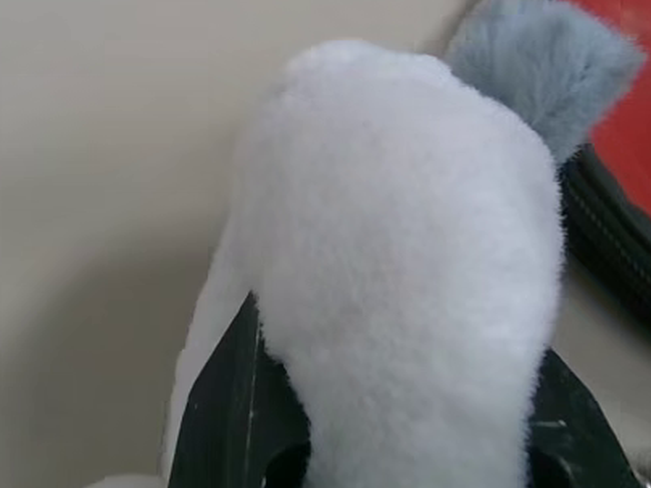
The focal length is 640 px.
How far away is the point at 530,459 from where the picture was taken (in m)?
0.062

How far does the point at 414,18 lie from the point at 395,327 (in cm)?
15.2

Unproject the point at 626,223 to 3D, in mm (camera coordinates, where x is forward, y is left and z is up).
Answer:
(144, -68, 5)

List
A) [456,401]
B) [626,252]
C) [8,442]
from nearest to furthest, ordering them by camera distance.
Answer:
[456,401] < [8,442] < [626,252]

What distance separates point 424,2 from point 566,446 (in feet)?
0.526

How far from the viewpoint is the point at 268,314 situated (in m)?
0.070

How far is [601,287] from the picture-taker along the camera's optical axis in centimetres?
15.2

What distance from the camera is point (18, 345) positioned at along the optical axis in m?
0.121

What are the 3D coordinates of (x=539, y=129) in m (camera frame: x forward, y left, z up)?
(0.082, -0.028, 0.015)

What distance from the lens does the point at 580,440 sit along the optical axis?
2.54 inches

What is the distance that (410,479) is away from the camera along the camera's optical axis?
0.056m

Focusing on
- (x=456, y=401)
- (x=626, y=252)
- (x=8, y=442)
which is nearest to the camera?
(x=456, y=401)

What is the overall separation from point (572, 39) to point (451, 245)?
4.2cm

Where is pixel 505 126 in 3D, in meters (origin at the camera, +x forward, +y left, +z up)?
(0.068, -0.019, 0.013)

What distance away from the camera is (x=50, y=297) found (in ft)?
0.413

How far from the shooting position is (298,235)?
0.220 feet

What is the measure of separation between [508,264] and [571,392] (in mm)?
22

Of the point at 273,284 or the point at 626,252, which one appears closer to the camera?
the point at 273,284

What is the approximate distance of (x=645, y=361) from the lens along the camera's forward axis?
14.3 cm

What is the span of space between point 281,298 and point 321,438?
0.015 meters

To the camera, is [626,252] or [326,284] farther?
[626,252]

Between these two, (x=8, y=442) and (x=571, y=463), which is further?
(x=8, y=442)

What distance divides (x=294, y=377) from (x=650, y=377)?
0.358 feet
